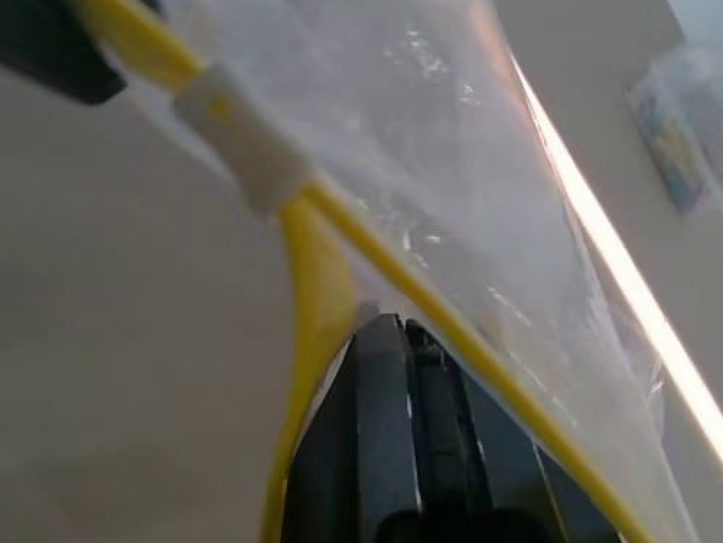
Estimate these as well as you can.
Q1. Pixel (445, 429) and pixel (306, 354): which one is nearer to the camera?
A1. pixel (445, 429)

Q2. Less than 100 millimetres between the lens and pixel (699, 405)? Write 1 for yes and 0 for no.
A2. 0

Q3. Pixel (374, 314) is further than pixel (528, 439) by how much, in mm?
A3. approximately 29 millimetres

